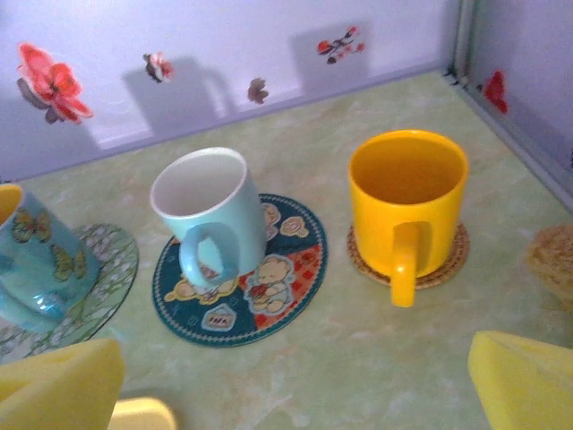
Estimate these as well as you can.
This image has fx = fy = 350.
Measured horizontally, which is nearer the left border of the photo: the yellow cup seen at (407, 193) or the light blue cup seen at (210, 215)?
the light blue cup
From the camera's view, which side of the light blue cup seen at (210, 215) should I push, left or right, to slide it toward the yellow cup seen at (407, 193)?
left
